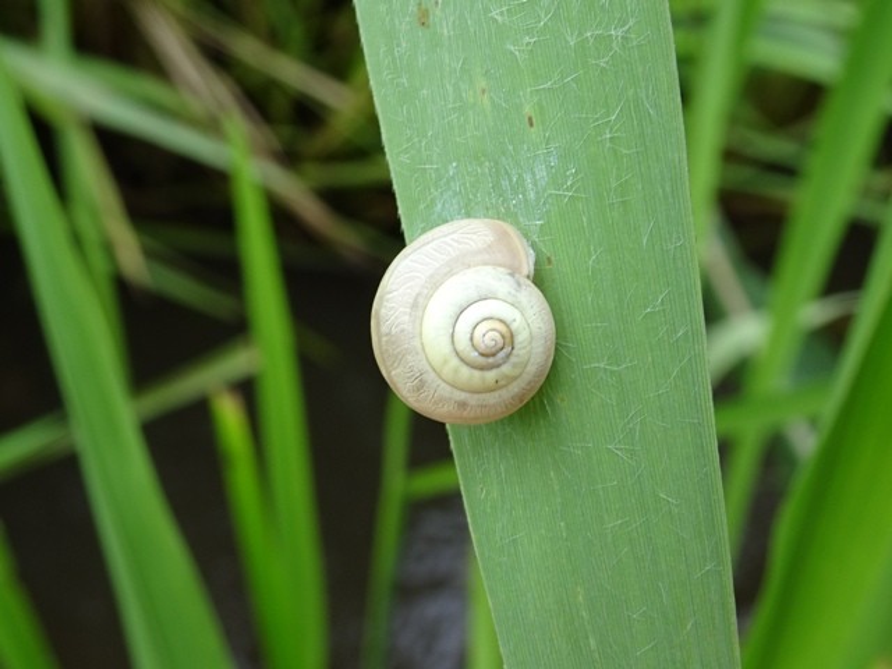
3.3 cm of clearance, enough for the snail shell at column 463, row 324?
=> yes
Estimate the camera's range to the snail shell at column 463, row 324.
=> 10.4 cm
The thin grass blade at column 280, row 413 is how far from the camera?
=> 15.1 cm
